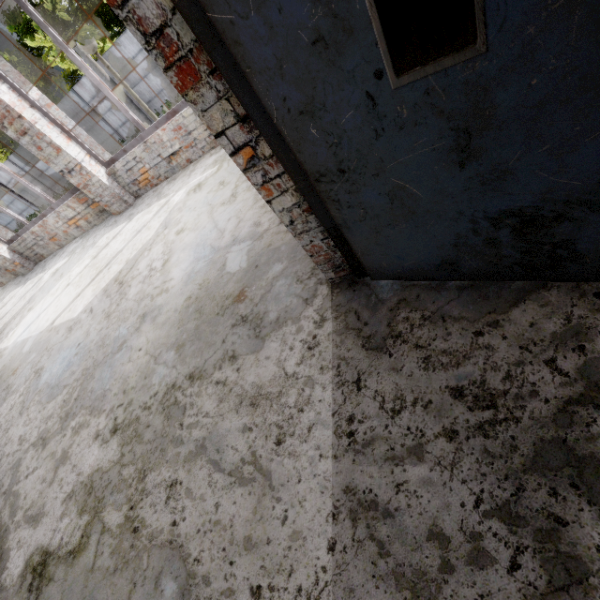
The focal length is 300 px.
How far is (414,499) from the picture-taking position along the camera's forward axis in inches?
49.0

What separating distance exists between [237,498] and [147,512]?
0.74 metres

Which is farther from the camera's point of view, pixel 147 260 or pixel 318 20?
pixel 147 260

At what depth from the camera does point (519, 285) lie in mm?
1467

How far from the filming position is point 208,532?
1.64 metres

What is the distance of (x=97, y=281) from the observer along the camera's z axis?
4.80 m

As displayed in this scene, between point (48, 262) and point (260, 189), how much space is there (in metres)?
8.66

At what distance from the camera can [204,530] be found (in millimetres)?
1653

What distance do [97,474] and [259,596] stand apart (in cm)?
174

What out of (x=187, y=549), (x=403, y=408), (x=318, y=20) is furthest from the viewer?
(x=187, y=549)

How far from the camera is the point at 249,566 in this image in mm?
1437

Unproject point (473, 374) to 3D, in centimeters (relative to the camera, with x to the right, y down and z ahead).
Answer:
(79, 34, 137)

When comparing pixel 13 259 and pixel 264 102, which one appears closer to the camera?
pixel 264 102

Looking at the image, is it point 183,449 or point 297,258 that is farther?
point 297,258

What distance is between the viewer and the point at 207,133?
16.7 feet

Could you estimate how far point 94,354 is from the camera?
3500mm

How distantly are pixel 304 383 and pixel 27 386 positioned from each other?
4.37 metres

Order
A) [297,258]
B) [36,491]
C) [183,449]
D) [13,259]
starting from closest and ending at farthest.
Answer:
[183,449] < [297,258] < [36,491] < [13,259]

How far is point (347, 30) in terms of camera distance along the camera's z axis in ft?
2.77

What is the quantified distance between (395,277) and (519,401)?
2.88 feet

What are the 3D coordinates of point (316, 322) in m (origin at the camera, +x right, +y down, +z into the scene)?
(0.11, 0.15, 2.01)

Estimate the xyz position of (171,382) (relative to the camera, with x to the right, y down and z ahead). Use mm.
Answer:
(-1067, 687, 2482)

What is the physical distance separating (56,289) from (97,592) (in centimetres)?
574
